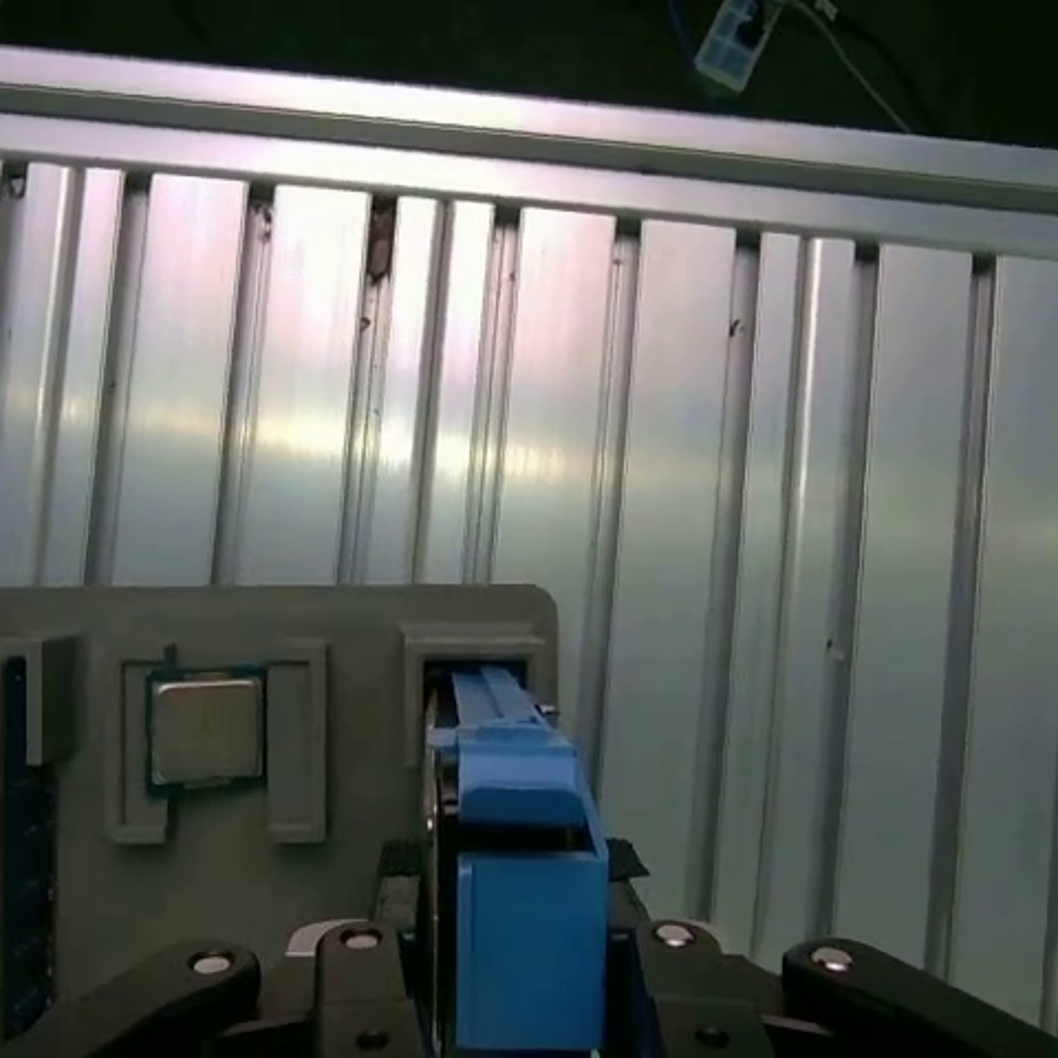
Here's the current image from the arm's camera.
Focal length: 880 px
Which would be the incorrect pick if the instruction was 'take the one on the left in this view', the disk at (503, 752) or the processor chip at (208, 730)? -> the disk
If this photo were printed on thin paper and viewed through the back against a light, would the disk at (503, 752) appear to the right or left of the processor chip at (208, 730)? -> left
